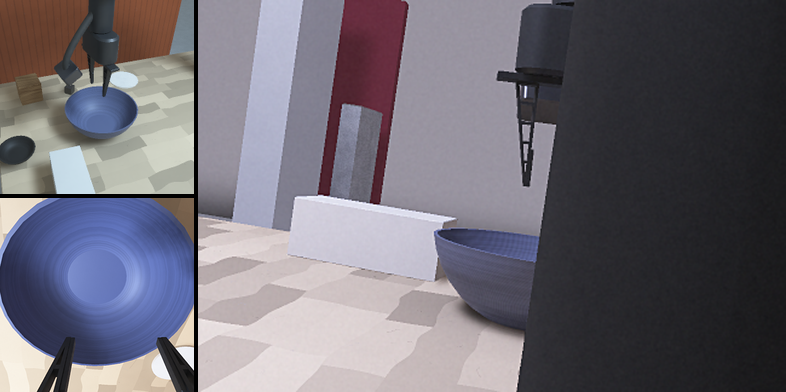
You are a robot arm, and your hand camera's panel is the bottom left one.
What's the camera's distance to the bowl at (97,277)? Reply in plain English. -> Maybe 190 mm.
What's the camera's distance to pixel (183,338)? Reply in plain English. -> Maybe 254 mm.
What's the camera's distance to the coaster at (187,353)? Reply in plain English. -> Maybe 267 mm.
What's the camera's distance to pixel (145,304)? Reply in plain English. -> Maybe 190 mm.
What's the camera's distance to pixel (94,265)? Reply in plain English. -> Maybe 181 mm.
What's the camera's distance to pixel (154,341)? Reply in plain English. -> Maybe 175 mm.
